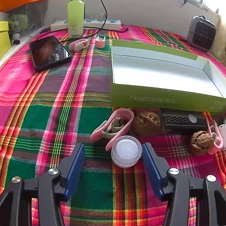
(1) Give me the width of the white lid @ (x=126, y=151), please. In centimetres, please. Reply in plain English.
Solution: The white lid @ (x=126, y=151): about 2.7 centimetres.
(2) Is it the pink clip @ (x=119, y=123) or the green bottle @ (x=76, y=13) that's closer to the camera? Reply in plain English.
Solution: I'd say the pink clip.
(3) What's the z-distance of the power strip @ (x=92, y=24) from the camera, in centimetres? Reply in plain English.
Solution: It's roughly 37.3 centimetres from the lens.
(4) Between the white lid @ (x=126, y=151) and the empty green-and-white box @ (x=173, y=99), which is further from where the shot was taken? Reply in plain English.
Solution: It would be the empty green-and-white box.
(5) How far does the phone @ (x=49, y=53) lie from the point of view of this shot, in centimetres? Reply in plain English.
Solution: The depth is 23.2 centimetres.
